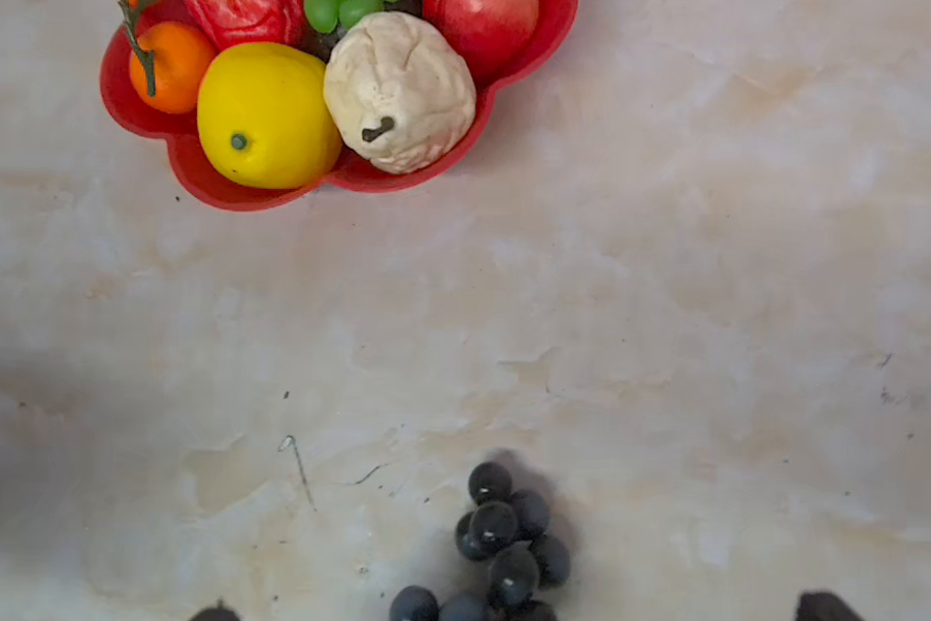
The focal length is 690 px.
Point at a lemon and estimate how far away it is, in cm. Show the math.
Position in the image: (271, 140)
Opposite edges: (249, 43), (281, 189)
Size in pixels = √((281 − 249)² + (189 − 43)²) = 149 px
Actual size ≈ 6.6 cm
Distance = focal length × actual size ÷ size in pixels = 690 × 6.6 ÷ 149 = 30.6 cm
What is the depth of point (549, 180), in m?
0.352
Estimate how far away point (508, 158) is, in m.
0.361
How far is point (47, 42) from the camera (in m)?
0.454
